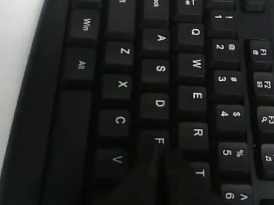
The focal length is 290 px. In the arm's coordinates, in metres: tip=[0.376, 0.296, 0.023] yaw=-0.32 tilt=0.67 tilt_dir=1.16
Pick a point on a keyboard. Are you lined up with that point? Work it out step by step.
Keyboard: pixel (123, 58)
Where the gripper would land, going straight down: (158, 183)
Error right in the picture: about -0.019 m
Error up in the picture: about 0.061 m
Picture right, in the arm's axes = (cos(yaw), sin(yaw)) = (cos(-0.32), sin(-0.32)) = (0.949, -0.315)
Picture up, in the arm's axes = (-sin(yaw), cos(yaw)) = (0.315, 0.949)
Move = error right * picture right + error up * picture up = -0.019 * (0.949, -0.315) + 0.061 * (0.315, 0.949) = (0.001, 0.064) m
New position = tip + move = (0.376, 0.296) + (0.001, 0.064) = (0.377, 0.360) m
Length of the move = sqrt(0.001^2 + 0.064^2) = 0.064 m
Lined up (within 0.02 m)? 0.064 >= 0.02, so no
